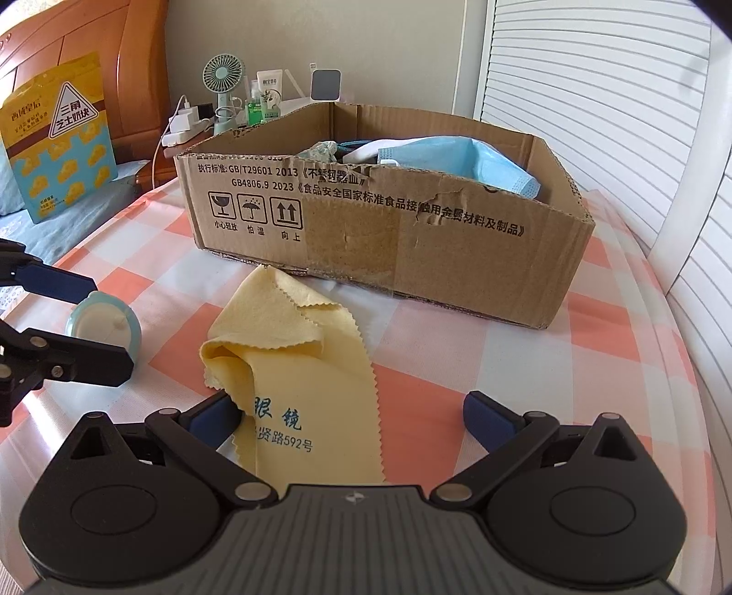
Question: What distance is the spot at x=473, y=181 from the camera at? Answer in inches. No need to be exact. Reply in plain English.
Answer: The distance between the lens and the spot at x=473, y=181 is 6 inches.

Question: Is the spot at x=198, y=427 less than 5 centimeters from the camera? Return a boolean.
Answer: False

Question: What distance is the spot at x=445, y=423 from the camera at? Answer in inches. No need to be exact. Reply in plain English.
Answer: The camera sees the spot at x=445, y=423 at a depth of 6 inches.

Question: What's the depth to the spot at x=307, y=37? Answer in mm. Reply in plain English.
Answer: The estimated depth of the spot at x=307, y=37 from the camera is 696 millimeters.

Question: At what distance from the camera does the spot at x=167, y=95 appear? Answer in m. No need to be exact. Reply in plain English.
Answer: From the lens, the spot at x=167, y=95 is about 0.66 meters away.

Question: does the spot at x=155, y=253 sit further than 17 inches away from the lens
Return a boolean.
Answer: False

